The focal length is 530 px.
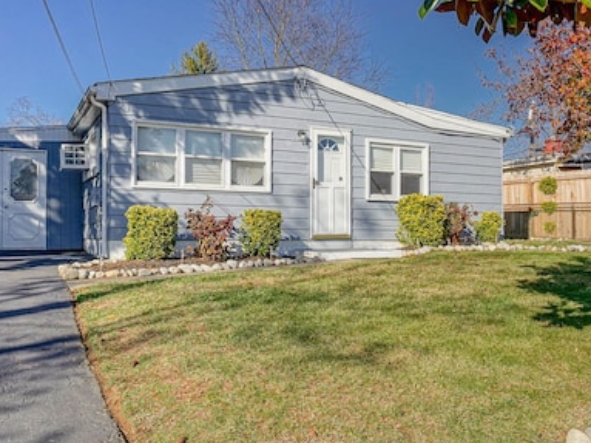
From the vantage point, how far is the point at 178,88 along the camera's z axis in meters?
9.14

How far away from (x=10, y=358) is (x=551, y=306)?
4.52 m

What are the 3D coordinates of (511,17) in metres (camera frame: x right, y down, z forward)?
(0.89, -0.84, 2.13)

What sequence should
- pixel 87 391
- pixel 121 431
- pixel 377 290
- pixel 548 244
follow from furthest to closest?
pixel 548 244, pixel 377 290, pixel 87 391, pixel 121 431

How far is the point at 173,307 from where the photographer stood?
5.15 metres

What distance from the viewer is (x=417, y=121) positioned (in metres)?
11.2

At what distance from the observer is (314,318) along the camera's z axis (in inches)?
181

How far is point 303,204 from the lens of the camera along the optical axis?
10224 mm

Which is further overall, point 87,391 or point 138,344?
point 138,344

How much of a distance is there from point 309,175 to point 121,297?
5.20m

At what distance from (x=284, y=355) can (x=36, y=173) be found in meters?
10.9

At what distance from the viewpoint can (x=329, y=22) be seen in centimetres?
2101

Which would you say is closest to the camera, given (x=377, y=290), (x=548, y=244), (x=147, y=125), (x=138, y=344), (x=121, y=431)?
(x=121, y=431)

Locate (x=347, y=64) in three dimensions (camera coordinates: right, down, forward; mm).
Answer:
(2173, -6532, 21567)

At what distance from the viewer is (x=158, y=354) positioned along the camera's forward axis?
386cm

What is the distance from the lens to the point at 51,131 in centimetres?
1259

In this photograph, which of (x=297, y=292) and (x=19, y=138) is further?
(x=19, y=138)

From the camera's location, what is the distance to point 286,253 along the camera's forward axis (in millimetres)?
9973

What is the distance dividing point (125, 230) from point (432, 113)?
6.84 metres

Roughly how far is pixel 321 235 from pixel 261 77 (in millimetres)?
3220

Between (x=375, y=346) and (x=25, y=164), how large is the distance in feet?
36.8

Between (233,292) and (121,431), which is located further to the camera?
(233,292)

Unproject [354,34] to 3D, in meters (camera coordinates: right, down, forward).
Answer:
(2.39, -7.63, 21.18)
